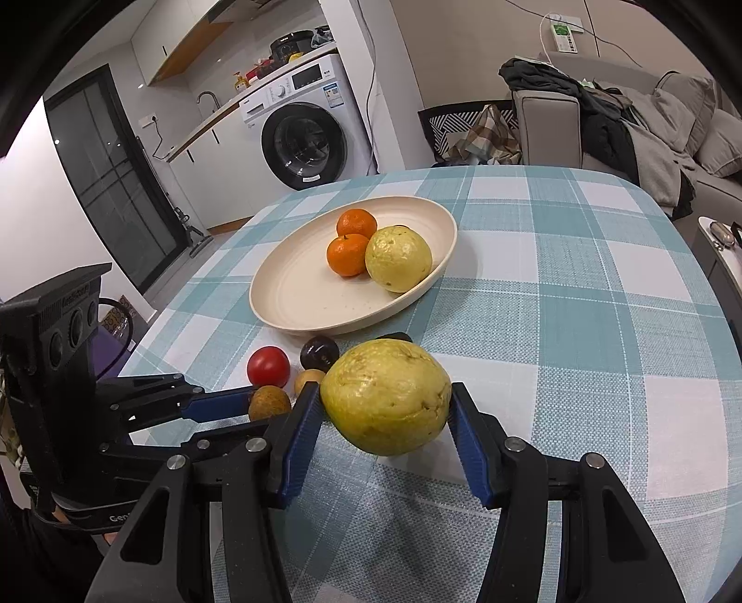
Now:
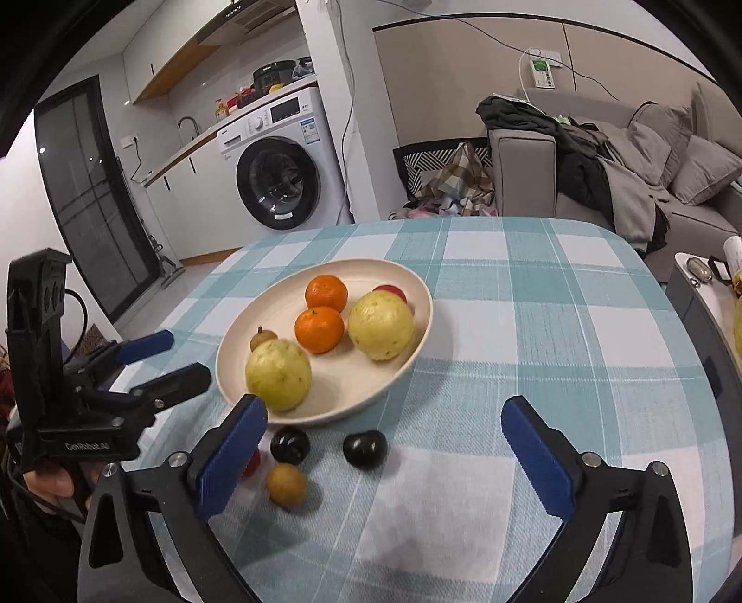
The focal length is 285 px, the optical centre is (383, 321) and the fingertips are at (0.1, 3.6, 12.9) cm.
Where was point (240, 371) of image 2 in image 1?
[272, 298]
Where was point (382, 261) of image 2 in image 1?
[410, 198]
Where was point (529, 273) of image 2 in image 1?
[550, 211]
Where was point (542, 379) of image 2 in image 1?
[562, 297]
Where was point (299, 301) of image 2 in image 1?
[330, 237]
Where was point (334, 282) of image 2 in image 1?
[364, 215]
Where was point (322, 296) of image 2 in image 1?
[352, 226]
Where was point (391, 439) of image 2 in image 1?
[418, 345]
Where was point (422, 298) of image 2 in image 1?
[448, 228]
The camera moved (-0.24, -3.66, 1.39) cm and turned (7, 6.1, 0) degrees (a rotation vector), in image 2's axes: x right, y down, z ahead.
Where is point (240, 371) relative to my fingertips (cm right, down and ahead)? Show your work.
Same point in image 1: (272, 298)
Lens distortion: too large to triangulate
Estimated depth ≈ 23.1 cm
Right of the camera ≈ -12.9 cm
Down from the camera ≈ 4.5 cm
Offset = (right, down, depth) − fingertips = (-12.9, 4.5, 23.1) − (0.1, 3.6, 12.9) = (-13.0, 0.9, 10.2) cm
Between the fingers? no
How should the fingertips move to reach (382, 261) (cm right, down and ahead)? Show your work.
Same point in image 1: (410, 198)
Lens distortion: too large to triangulate
Estimated depth ≈ 28.9 cm
Right of the camera = (x − centre x) × depth / focal length = (382 − 383) × 28.9 / 285 = -0.1 cm
Down from the camera = (y − centre y) × depth / focal length = (261 − 321) × 28.9 / 285 = -6.1 cm
Offset = (right, down, depth) − fingertips = (-0.1, -6.1, 28.9) − (0.1, 3.6, 12.9) = (-0.2, -9.7, 16.0) cm
Between the fingers? no
